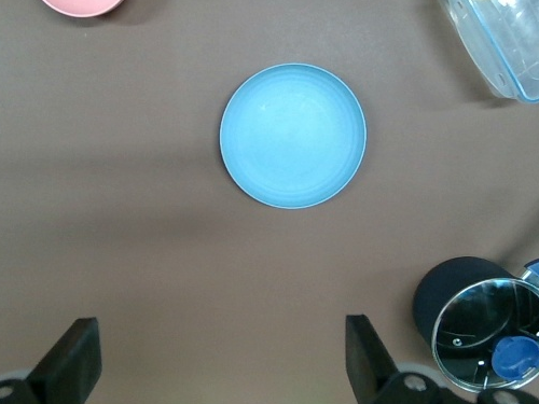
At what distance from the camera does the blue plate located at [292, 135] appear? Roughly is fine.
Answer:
583 millimeters.
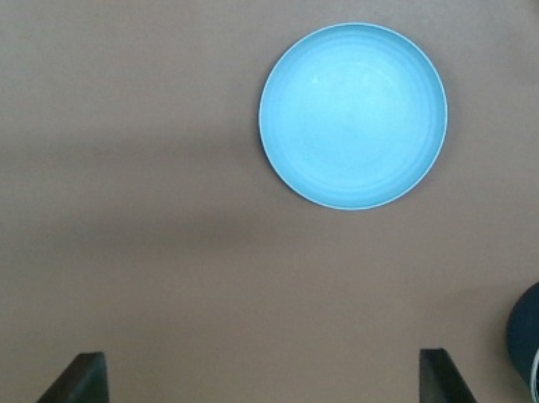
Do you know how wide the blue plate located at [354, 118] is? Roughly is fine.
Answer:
202 millimeters.
